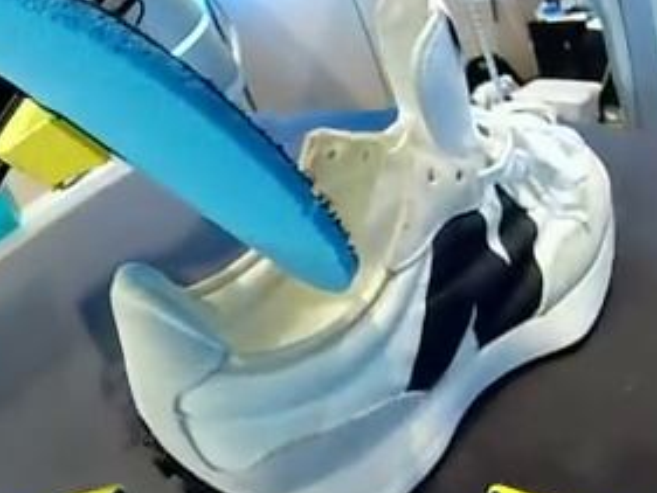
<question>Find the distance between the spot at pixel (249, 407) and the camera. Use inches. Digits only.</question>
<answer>5.5</answer>
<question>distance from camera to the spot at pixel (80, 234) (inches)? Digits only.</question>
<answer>28.5</answer>
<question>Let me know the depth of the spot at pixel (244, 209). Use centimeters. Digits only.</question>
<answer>9.6</answer>
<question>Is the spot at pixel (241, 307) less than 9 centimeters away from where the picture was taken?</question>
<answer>no</answer>
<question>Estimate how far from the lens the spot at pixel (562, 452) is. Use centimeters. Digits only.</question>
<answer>16.9</answer>
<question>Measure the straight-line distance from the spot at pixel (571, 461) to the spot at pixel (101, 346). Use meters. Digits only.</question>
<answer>0.354</answer>
